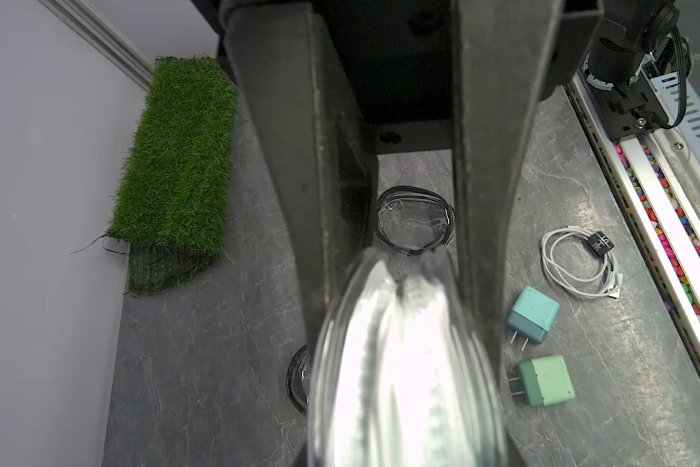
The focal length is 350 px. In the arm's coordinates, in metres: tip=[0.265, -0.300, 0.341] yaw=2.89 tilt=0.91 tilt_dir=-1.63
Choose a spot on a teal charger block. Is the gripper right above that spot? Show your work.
Teal charger block: pixel (536, 310)
Where the gripper would land: (400, 418)
Offset right in the image ≈ 0.073 m
Offset up in the image ≈ 0.078 m
Image right, in the arm's axes = (cos(yaw), sin(yaw)) = (cos(2.89), sin(2.89)) = (-0.969, 0.249)
Image up, in the arm's axes = (-sin(yaw), cos(yaw)) = (-0.249, -0.969)
Move = offset right × image right + offset up × image up = 0.073 × (-0.969, 0.249) + 0.078 × (-0.249, -0.969) = (-0.090, -0.057) m
Goal = tip + move = (0.265, -0.300) + (-0.090, -0.057) = (0.175, -0.357) m
Distance to move = √((-0.090)² + (-0.057)²) = 0.107 m
Lined up (within 0.02 m)? 0.107 ≥ 0.02, so no
